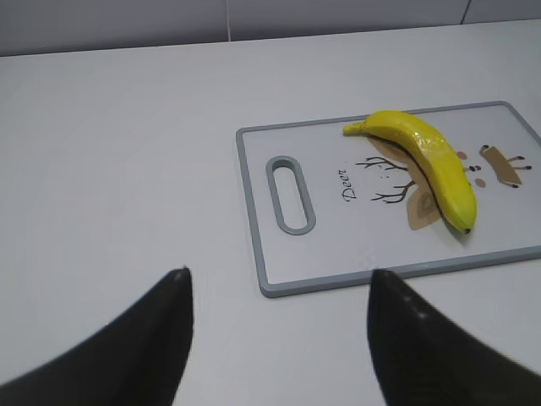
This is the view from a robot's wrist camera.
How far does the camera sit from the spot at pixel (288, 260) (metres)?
0.391 m
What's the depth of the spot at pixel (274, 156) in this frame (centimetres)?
48.2 cm
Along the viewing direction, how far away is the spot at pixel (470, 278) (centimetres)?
38.2 cm
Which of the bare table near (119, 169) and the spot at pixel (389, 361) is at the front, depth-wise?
the spot at pixel (389, 361)
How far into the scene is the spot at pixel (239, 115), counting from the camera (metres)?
0.538 m
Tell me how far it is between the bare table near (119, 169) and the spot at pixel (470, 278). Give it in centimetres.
38.2 cm
